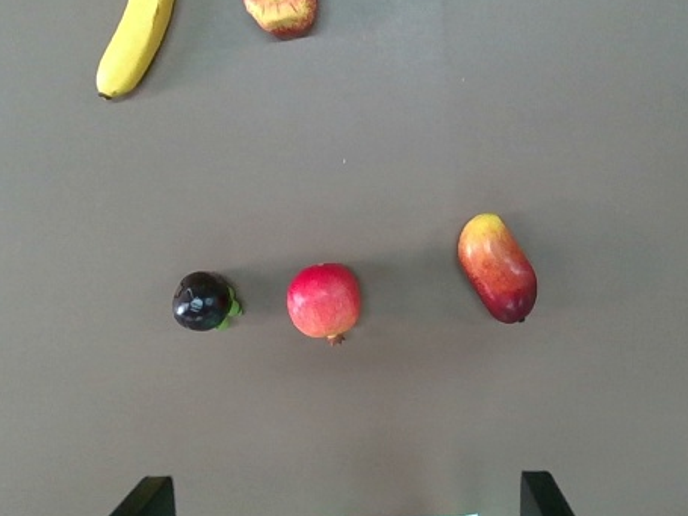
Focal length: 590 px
Q: Estimate how far the red pomegranate sits to the left or right of the gripper tips. Measure in m. A rough figure will do.
A: From here, 0.06 metres left.
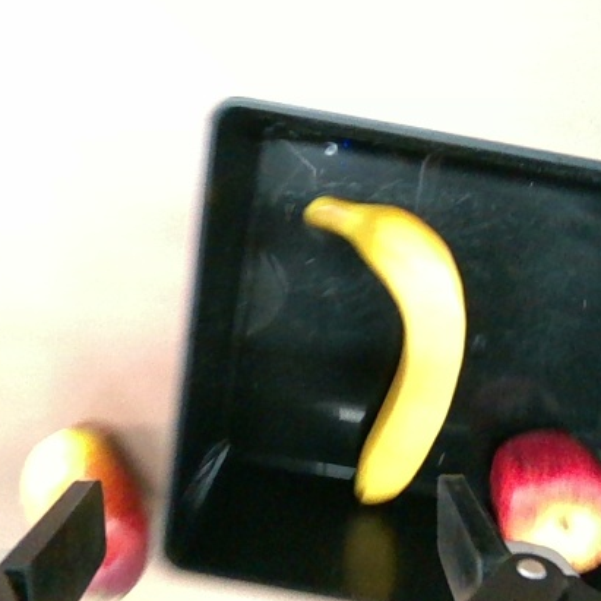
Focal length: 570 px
Q: Estimate how far the red-yellow fruit sits to the left or right of the gripper tips. Measure in m. A rough figure will do.
A: From here, 0.15 metres left.
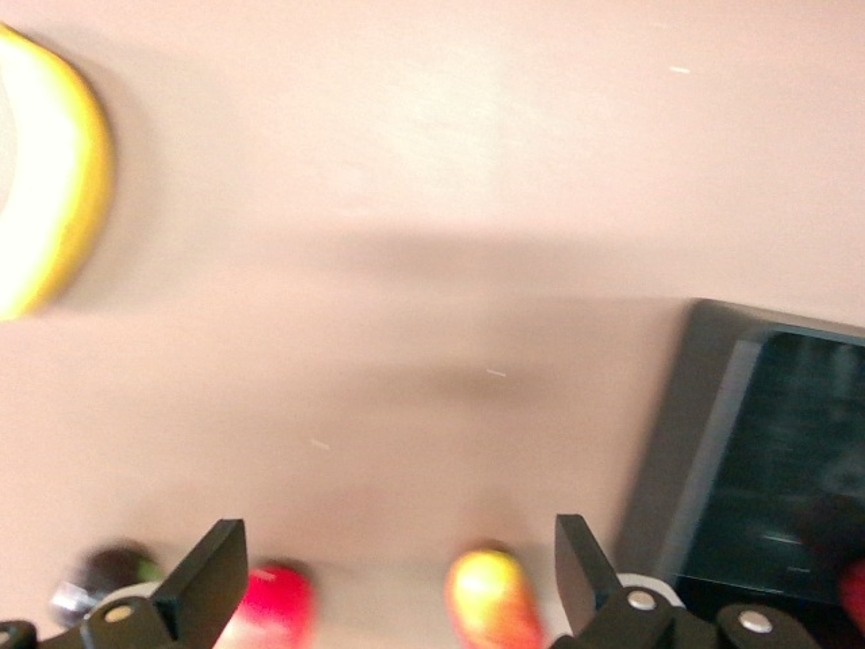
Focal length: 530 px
Q: Estimate how far the banana at column 47, row 177 sits to the left or right of the gripper tips. Measure in m. A rough figure will do.
A: From here, 0.25 metres left.
